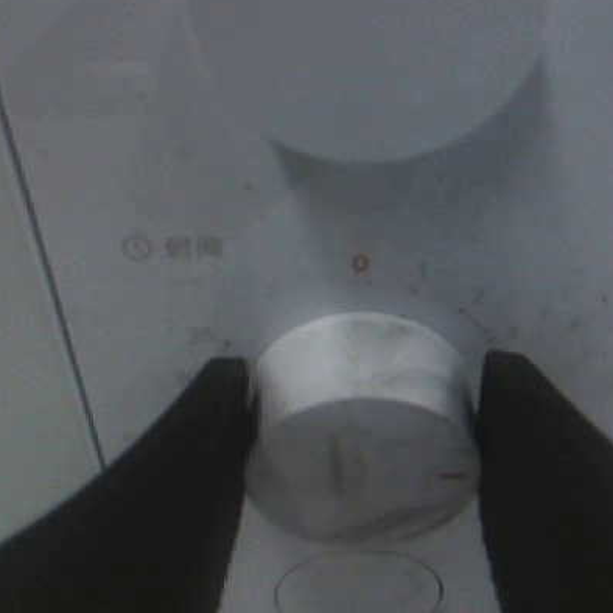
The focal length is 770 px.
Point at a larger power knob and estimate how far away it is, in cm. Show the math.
Location: (366, 7)
Opposite edges: (190, 14), (545, 14)
Span in the image = 545 − 190 = 355 px
Actual span ≈ 3.9 cm
Depth = focal length × actual span / span in the image = 770 × 3.9 / 355 = 8.5 cm
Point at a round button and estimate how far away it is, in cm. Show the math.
Location: (360, 590)
Opposite edges: (279, 581), (441, 581)
Span in the image = 441 − 279 = 162 px
Actual span ≈ 3.3 cm
Depth = focal length × actual span / span in the image = 770 × 3.3 / 162 = 15.7 cm
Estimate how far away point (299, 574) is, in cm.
15.4
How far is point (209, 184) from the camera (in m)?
0.114
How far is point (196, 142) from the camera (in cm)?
11.1
